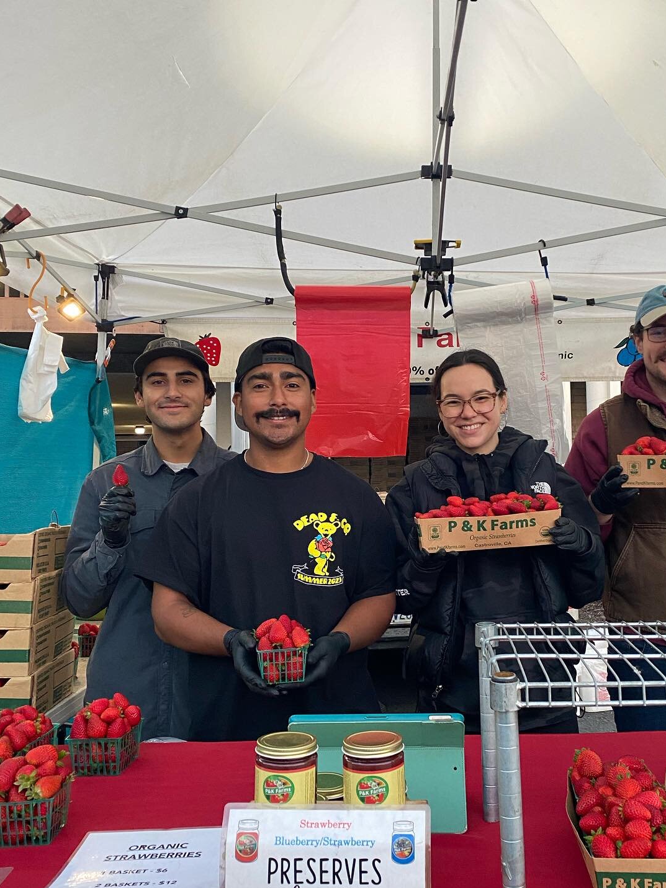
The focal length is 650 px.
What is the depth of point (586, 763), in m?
1.425
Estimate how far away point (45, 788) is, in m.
1.400
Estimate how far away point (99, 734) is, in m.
1.755
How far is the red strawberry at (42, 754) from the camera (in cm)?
147.7
